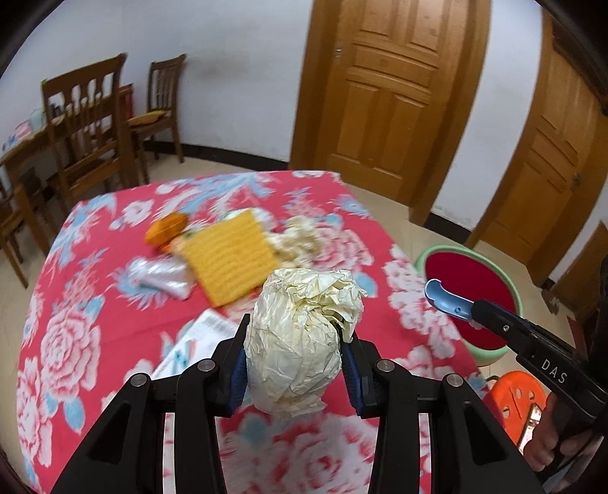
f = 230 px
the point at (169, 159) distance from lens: 169.8 centimetres
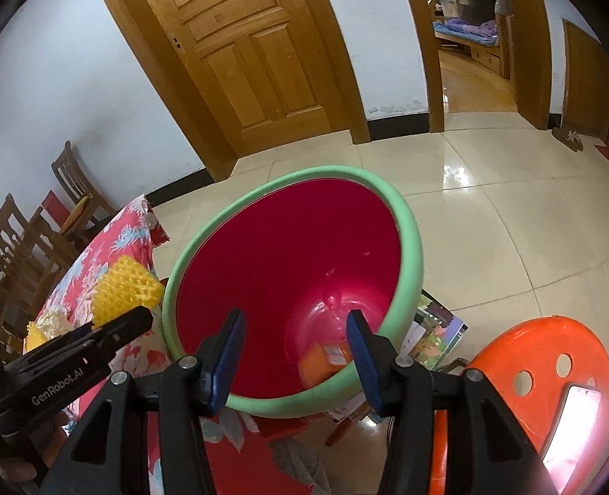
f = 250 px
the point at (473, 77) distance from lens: 156.7 centimetres
